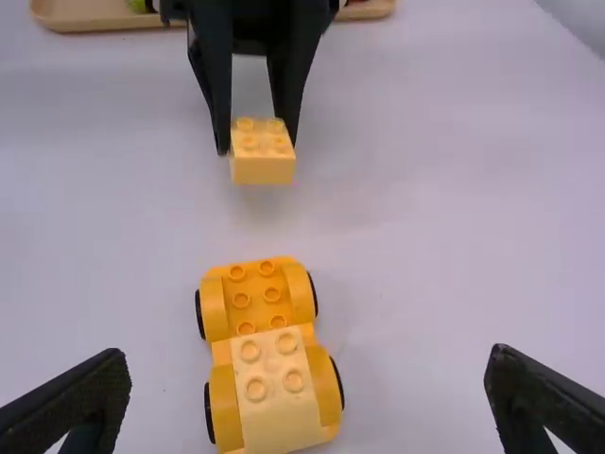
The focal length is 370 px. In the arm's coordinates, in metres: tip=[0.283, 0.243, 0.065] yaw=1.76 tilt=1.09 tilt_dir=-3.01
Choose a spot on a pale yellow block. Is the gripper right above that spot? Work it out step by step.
Pale yellow block: at (264, 172)
Where the gripper would land: (292, 415)
Offset right in the image ≈ -0.018 m
Offset up in the image ≈ 0.109 m
Image right, in the arm's axes = (cos(yaw), sin(yaw)) = (cos(1.76), sin(1.76)) = (-0.188, 0.982)
Image up, in the arm's axes = (-sin(yaw), cos(yaw)) = (-0.982, -0.188)
Move = offset right · image right + offset up · image up = -0.018 · (-0.188, 0.982) + 0.109 · (-0.982, -0.188) = (-0.104, -0.038) m
Target = tip + move = (0.283, 0.243) + (-0.104, -0.038) = (0.179, 0.205) m
Distance to move = √((-0.104)² + (-0.038)²) = 0.111 m
Lined up (within 0.02 m)? 0.111 ≥ 0.02, so no
